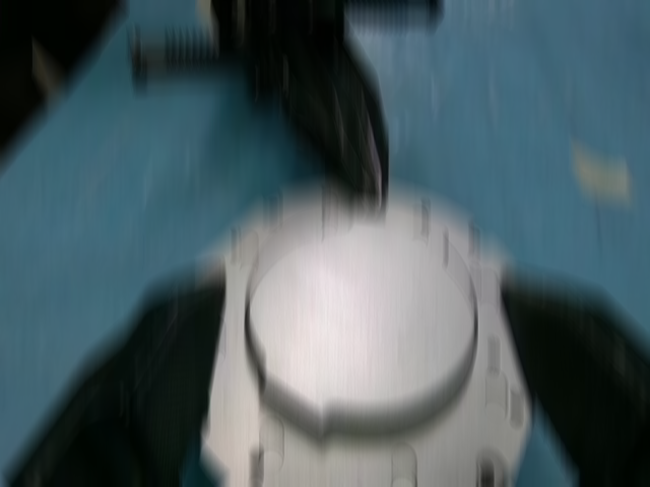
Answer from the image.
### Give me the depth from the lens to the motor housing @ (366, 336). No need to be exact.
9 centimetres

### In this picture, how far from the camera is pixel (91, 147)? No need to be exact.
17 centimetres

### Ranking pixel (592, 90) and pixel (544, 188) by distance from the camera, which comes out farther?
pixel (592, 90)

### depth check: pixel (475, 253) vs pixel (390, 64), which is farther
pixel (390, 64)

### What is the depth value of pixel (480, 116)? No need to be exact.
20 centimetres

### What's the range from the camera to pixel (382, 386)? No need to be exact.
8 centimetres

